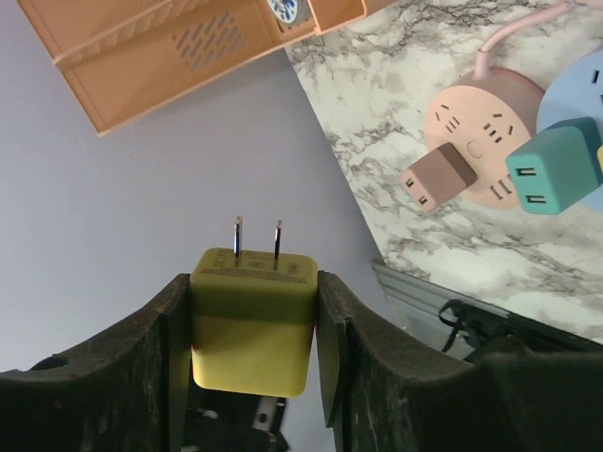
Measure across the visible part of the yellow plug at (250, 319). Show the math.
Actual size ≈ 4.8 cm
Edge pixels: (242, 392), (258, 251)
Size in pixels = sqrt((258 - 242)^2 + (392 - 251)^2) = 142 px
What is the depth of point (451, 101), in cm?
31.7
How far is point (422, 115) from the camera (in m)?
0.40
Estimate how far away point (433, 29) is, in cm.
33.2
